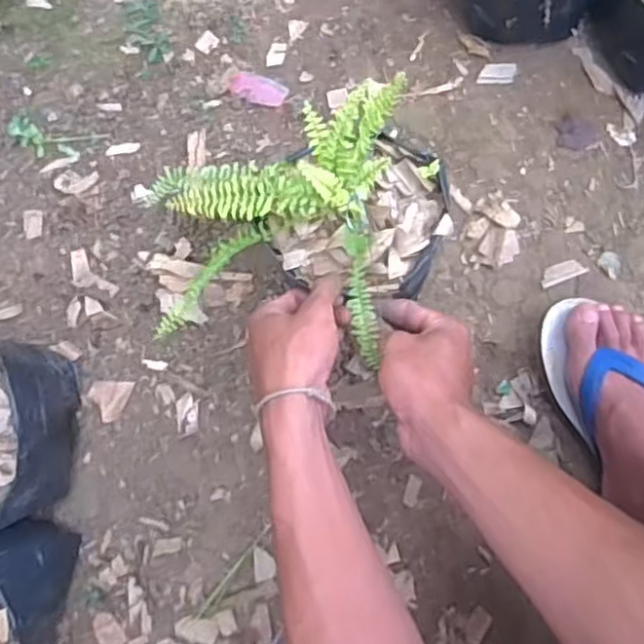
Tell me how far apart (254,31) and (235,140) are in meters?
0.14

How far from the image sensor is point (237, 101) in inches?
28.77

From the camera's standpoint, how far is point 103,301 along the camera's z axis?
705 mm

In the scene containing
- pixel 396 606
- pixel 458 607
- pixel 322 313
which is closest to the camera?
pixel 396 606

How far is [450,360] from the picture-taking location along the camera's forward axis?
0.50 meters

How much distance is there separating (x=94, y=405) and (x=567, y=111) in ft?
1.85

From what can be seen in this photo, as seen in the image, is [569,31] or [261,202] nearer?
[261,202]

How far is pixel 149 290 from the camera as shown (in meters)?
0.71

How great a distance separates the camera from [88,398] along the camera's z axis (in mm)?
699

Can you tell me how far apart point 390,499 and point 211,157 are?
1.273 feet

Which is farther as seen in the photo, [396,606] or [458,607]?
[458,607]

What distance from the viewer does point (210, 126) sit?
2.401ft

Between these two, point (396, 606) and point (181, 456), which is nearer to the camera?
point (396, 606)

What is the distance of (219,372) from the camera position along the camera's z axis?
69.2 cm

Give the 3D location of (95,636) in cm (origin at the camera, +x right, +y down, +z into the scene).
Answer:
(-19.5, 26.7, 69.0)

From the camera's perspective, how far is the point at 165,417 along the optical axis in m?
0.69

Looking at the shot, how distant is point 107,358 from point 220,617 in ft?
0.84

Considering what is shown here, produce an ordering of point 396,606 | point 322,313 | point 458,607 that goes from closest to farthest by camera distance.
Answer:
point 396,606
point 322,313
point 458,607

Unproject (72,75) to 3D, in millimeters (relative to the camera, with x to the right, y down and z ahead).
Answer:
(-280, -282, 765)

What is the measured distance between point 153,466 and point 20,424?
14.3 centimetres

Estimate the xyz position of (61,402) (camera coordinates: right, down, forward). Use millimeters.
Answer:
(-228, 64, 658)

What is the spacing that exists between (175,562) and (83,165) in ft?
1.32

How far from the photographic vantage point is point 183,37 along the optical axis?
75.3 centimetres
